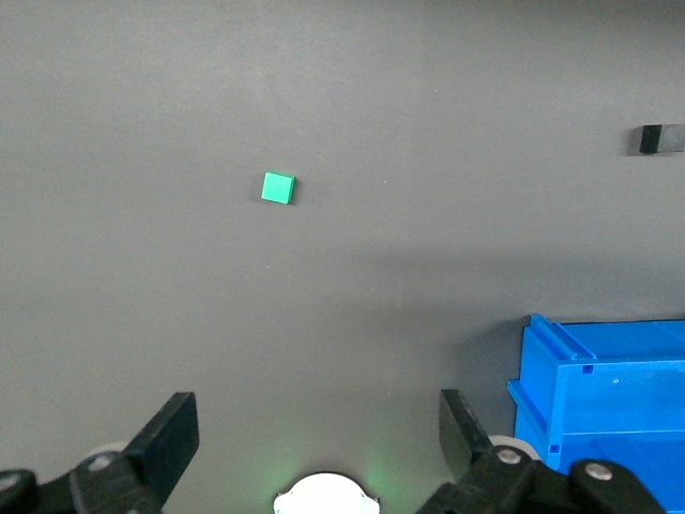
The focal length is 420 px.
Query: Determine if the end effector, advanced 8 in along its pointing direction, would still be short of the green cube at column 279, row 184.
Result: yes
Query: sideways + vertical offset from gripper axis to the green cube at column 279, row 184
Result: left by 80 mm; up by 131 mm
